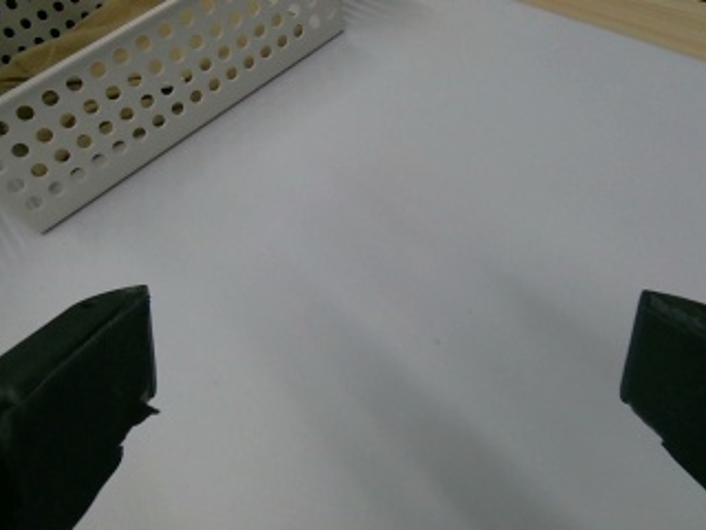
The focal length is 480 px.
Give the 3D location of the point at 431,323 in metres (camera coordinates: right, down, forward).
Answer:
(0.036, 0.027, 0.224)

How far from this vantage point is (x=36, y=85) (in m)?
0.24

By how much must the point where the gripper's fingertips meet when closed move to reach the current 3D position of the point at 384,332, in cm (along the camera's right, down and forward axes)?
(0.9, 2.5, 11.2)

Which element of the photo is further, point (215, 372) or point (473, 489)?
point (215, 372)

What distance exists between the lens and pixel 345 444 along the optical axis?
19.9 cm

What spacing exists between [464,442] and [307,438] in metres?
0.06

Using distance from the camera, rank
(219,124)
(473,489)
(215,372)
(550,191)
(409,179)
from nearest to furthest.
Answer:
(473,489), (215,372), (550,191), (409,179), (219,124)

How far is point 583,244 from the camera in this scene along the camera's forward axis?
234mm

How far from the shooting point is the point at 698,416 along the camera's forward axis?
0.07 metres

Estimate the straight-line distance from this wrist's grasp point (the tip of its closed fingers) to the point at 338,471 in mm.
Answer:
112

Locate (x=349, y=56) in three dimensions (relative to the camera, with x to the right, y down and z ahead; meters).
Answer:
(-0.003, -0.155, 0.356)

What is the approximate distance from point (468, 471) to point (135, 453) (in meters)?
0.14

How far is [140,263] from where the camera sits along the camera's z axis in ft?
0.89

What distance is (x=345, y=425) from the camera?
20.3 centimetres

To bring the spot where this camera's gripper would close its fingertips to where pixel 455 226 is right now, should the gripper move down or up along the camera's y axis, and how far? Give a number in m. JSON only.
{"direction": "up", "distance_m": 0.027}

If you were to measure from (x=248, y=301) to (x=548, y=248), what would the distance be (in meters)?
0.15

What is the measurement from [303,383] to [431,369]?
5.7 centimetres

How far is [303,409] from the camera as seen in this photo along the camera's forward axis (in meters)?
0.21

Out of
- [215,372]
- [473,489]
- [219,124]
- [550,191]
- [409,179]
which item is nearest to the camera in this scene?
[473,489]

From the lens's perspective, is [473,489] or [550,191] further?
[550,191]

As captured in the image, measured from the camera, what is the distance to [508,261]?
23.5 cm

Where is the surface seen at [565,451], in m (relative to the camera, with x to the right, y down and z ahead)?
(0.081, 0.071, 0.185)

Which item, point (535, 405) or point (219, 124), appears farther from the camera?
point (219, 124)

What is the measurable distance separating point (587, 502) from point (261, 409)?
0.436ft

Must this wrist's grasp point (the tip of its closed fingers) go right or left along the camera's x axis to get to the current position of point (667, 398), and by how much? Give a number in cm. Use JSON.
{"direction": "right", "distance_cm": 4.6}

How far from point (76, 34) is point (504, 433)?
0.42 meters

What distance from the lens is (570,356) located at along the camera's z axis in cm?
20.5
